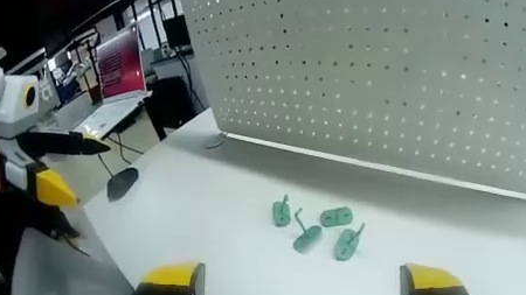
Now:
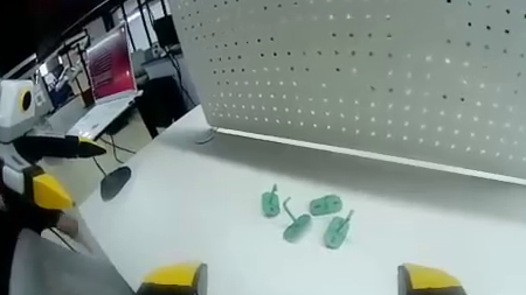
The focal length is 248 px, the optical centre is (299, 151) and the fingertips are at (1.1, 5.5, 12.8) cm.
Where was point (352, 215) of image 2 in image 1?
[363, 228]
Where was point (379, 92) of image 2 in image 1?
[393, 106]
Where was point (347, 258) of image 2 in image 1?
[356, 270]
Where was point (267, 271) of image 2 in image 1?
[275, 280]
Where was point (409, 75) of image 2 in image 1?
[423, 89]
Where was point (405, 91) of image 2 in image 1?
[418, 106]
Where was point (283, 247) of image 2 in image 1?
[292, 257]
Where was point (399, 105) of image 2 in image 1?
[412, 119]
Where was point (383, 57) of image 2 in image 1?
[398, 71]
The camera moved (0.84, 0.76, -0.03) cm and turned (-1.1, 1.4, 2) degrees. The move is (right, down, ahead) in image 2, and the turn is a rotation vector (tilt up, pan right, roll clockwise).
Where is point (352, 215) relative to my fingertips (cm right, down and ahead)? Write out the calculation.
In image 1: (363, 228)
Lens distortion: small
With the camera's turn undone = (363, 228) rotated by (1.1, -1.4, -2) degrees = (359, 220)
Shift in x = 359 - 352 = 7 px, too small to triangulate
Depth ~ 32.2 cm
Right of the camera ~ 7.2 cm
Down from the camera ~ 8.6 cm
Offset = (right, down, depth) - fingertips = (7.2, 8.6, 32.2) - (1.1, 5.5, 12.8) = (6.1, 3.1, 19.4) cm
Is that point where the fingertips would close? no
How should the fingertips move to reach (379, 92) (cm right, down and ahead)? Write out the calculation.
In image 1: (393, 106)
Lens distortion: small
With the camera's turn undone = (393, 106) rotated by (1.1, -1.4, -2) degrees = (385, 98)
Shift in x = 385 - 379 = 6 px, too small to triangulate
Depth ~ 33.2 cm
Right of the camera ~ 11.4 cm
Down from the camera ~ -8.4 cm
Offset = (right, down, depth) - fingertips = (11.4, -8.4, 33.2) - (1.1, 5.5, 12.8) = (10.3, -13.9, 20.4) cm
Is that point where the fingertips would close? no
